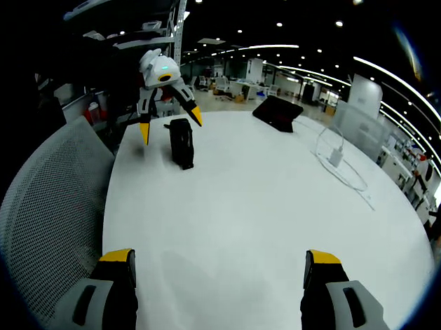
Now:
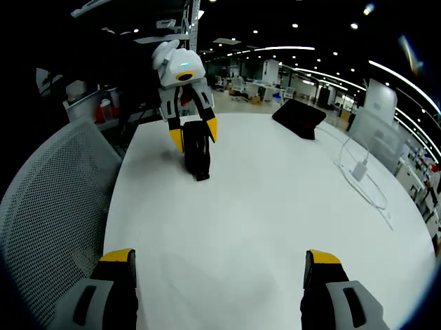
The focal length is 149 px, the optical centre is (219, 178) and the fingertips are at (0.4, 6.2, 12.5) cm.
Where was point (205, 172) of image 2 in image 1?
[190, 162]
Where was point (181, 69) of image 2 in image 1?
[162, 72]
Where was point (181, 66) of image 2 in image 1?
[163, 69]
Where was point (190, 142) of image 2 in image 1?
[176, 137]
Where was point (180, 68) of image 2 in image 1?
[161, 71]
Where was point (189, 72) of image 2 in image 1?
[168, 74]
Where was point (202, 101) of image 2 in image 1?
[184, 96]
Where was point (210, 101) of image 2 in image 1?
[190, 95]
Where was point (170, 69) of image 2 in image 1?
[154, 71]
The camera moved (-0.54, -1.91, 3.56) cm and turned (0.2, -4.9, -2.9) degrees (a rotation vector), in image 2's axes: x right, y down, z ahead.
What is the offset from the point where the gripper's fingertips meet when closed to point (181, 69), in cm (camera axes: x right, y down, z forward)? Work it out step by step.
Same point in image 1: (162, 72)
Lens distortion: too large to triangulate
Depth by eye ≈ 18.0 cm
Right of the camera ≈ -6.0 cm
Down from the camera ≈ -16.9 cm
From the fingertips = (right, down, depth) - fingertips = (-6.0, -16.9, 18.0) - (0.4, 6.2, 12.5) = (-6.4, -23.1, 5.5) cm
Would closing now pinch that exact spot? no
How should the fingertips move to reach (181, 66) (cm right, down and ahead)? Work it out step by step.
Same point in image 1: (163, 69)
Lens distortion: too large to triangulate
Depth by eye ≈ 17.9 cm
Right of the camera ≈ -5.9 cm
Down from the camera ≈ -17.5 cm
From the fingertips = (right, down, depth) - fingertips = (-5.9, -17.5, 17.9) - (0.4, 6.2, 12.5) = (-6.3, -23.7, 5.4) cm
Would closing now pinch that exact spot? no
